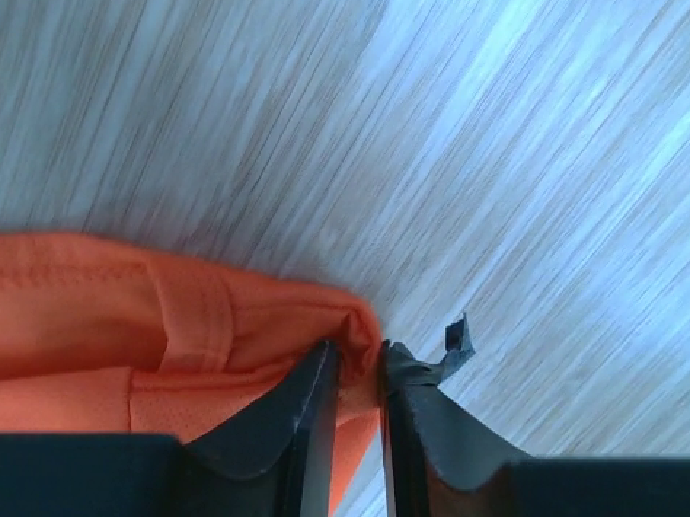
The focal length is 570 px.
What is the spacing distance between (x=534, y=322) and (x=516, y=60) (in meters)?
0.073

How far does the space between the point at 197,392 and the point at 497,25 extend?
10.9 centimetres

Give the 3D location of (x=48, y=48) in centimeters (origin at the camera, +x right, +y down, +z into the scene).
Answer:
(-5.7, -4.0, 11.3)

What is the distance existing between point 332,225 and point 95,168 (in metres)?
0.054

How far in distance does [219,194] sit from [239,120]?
0.058 ft

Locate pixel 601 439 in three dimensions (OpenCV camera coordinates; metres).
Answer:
(0.089, 0.062, 0.189)

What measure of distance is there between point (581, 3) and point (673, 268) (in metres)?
0.081

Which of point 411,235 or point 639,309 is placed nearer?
point 411,235

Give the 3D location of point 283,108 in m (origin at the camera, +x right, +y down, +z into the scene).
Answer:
(-0.013, -0.032, 0.124)

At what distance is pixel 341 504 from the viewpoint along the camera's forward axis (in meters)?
0.187

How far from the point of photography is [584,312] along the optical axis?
162mm

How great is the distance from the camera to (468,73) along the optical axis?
12.6cm

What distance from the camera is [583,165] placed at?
14.0 centimetres

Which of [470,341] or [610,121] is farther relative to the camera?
[470,341]

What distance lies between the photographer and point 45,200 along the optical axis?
12.7cm

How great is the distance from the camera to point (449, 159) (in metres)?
0.134

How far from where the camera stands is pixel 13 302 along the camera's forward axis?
12.7cm

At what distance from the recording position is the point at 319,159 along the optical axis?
13.1 centimetres

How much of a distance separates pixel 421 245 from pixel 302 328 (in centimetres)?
3.7

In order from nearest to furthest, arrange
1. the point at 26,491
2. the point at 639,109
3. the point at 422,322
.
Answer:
the point at 26,491 → the point at 639,109 → the point at 422,322

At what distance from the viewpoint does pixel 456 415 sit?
0.312ft

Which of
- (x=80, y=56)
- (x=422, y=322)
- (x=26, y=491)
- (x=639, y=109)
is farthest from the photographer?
(x=422, y=322)

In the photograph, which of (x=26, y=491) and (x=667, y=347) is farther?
(x=667, y=347)
